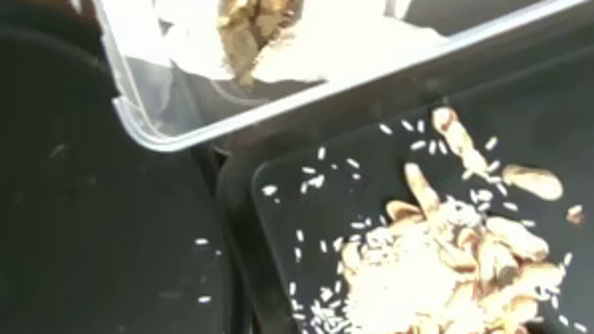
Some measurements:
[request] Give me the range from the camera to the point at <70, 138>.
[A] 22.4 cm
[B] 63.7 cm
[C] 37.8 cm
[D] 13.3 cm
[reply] C
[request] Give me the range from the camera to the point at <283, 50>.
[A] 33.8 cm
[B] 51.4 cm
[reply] A
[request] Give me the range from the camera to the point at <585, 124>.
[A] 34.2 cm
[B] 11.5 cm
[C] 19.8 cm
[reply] A
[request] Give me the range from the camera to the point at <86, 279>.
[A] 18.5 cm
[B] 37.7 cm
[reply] B
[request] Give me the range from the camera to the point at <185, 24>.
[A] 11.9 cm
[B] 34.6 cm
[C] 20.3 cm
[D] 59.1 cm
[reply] B
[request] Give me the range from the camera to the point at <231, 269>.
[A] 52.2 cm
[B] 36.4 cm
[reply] B
